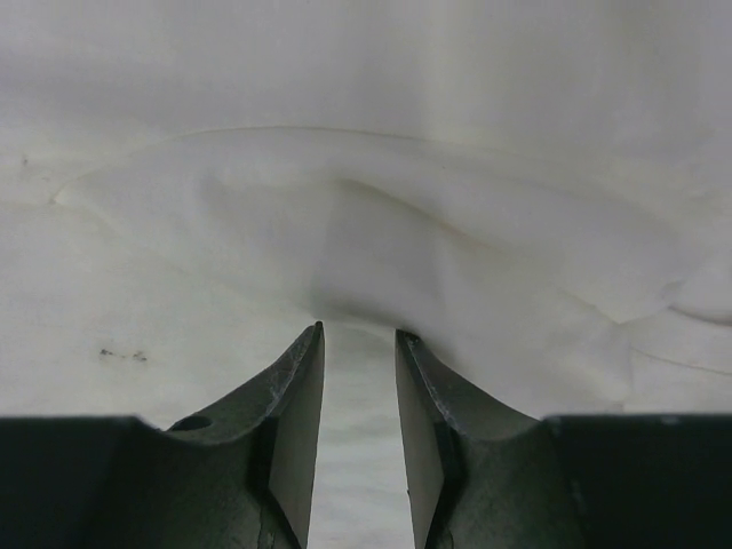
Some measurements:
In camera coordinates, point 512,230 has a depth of 0.154 metres.
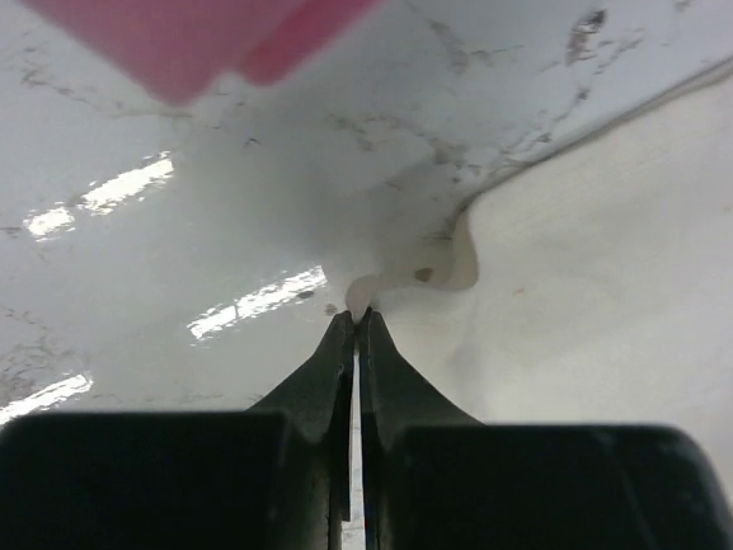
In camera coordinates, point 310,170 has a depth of 0.139 metres.
